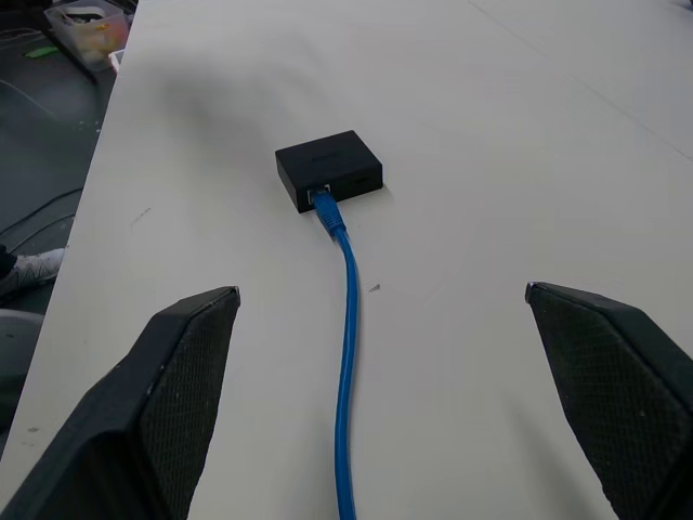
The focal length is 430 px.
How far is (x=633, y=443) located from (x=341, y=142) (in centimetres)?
23.0

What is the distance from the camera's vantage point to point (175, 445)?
0.218 ft

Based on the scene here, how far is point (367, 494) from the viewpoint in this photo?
0.145 metres

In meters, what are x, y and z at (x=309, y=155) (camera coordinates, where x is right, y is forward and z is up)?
(-0.019, 0.257, 0.063)

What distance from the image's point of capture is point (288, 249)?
232 millimetres

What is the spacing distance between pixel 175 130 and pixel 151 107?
0.047m

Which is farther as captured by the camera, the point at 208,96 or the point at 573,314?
the point at 208,96

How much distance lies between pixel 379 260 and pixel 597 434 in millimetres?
152

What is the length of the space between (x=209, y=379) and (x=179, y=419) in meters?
0.014

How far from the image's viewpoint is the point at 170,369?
0.212ft

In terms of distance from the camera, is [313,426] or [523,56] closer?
[313,426]

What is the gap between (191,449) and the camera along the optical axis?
7.2 centimetres

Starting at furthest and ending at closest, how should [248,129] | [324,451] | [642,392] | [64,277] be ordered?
1. [248,129]
2. [64,277]
3. [324,451]
4. [642,392]

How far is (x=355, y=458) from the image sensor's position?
6.07 inches

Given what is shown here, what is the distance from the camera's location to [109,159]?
0.302 meters

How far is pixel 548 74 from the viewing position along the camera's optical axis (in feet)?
1.166

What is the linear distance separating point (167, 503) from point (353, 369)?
0.392 feet

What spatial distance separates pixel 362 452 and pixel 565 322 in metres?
0.098

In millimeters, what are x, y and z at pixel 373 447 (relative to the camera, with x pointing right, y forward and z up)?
(12, 156, -69)

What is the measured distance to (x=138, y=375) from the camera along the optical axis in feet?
0.207

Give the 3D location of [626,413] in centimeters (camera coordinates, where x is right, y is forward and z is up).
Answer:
(4.6, 6.8, -2.5)

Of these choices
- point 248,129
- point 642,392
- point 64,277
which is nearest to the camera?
point 642,392

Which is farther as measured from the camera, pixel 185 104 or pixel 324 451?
pixel 185 104
